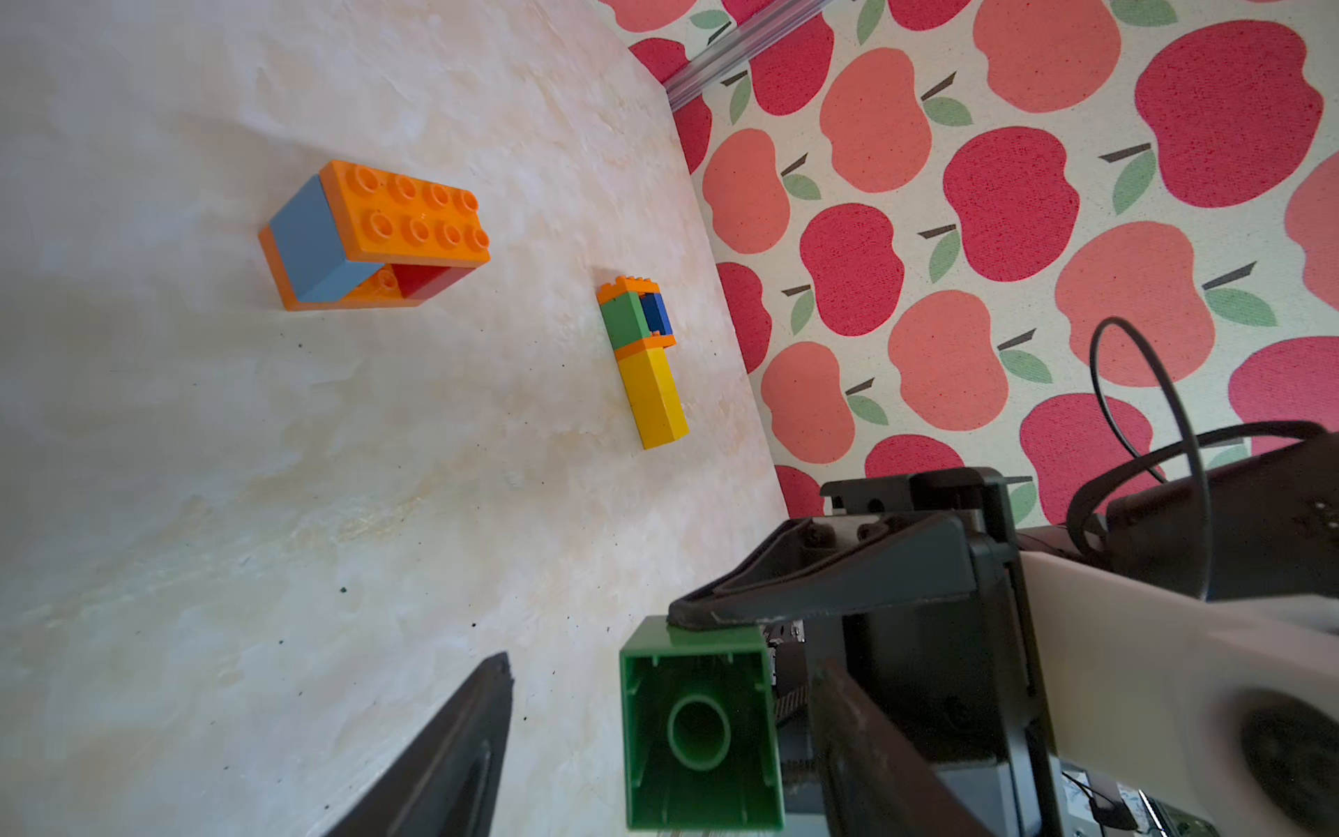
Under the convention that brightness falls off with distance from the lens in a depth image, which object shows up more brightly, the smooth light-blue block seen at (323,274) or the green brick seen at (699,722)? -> the green brick
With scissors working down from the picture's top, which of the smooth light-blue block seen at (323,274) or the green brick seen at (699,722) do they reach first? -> the smooth light-blue block
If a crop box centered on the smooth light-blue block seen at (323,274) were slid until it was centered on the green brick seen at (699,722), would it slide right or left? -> right
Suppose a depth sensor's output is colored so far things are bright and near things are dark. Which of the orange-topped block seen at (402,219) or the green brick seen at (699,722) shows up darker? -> the green brick
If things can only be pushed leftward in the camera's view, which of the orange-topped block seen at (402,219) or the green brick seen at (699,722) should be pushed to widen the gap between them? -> the orange-topped block
